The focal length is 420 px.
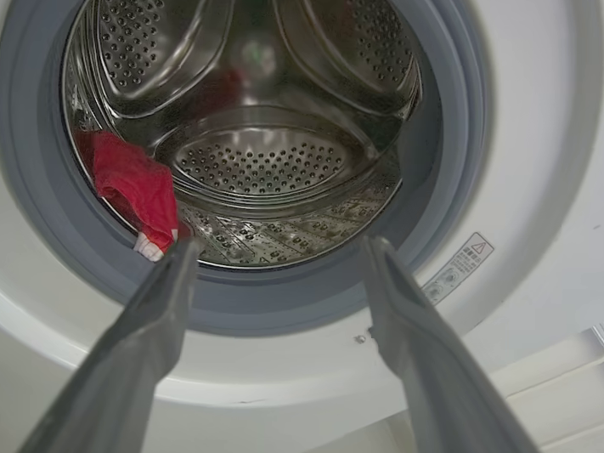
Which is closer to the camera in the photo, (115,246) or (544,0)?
(544,0)

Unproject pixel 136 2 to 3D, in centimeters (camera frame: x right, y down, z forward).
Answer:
(-23.4, -31.8, 57.7)

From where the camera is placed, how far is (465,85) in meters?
0.272

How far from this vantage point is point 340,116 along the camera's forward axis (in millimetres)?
682

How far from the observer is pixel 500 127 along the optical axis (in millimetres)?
291

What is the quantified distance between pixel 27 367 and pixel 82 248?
5.55 inches

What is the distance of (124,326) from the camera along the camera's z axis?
8.1 centimetres

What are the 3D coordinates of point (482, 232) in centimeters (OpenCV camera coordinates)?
(14.4, 0.5, 33.8)

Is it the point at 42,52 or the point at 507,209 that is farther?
the point at 507,209

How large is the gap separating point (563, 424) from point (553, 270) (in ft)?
6.987

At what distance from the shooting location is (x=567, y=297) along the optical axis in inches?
13.97

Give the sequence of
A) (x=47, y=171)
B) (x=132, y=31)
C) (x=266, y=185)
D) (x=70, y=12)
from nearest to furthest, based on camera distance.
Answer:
(x=70, y=12), (x=47, y=171), (x=132, y=31), (x=266, y=185)

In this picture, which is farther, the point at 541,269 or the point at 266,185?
the point at 266,185

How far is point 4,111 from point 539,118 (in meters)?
0.360

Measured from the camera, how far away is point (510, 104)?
282 mm

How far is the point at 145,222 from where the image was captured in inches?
15.70

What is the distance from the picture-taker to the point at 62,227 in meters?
0.318

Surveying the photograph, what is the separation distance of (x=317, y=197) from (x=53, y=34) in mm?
536

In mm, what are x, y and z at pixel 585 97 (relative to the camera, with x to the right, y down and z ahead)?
(184, -84, 272)

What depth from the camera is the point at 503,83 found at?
275mm

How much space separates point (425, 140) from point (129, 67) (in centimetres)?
49.3

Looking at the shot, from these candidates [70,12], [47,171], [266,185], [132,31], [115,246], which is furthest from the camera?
[266,185]

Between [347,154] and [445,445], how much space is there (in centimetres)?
67.8
